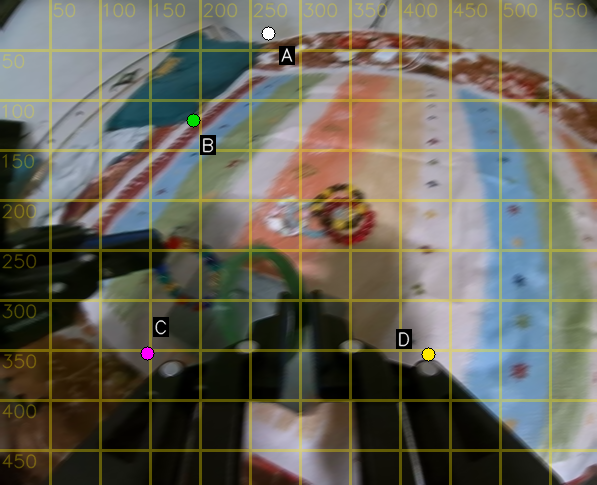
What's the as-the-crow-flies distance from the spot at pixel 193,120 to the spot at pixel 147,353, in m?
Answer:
About 0.617 m.
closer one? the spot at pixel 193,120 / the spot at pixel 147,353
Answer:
The spot at pixel 147,353.
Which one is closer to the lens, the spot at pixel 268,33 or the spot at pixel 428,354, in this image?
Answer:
The spot at pixel 428,354.
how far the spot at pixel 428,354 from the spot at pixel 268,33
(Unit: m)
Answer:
About 1.344 m.
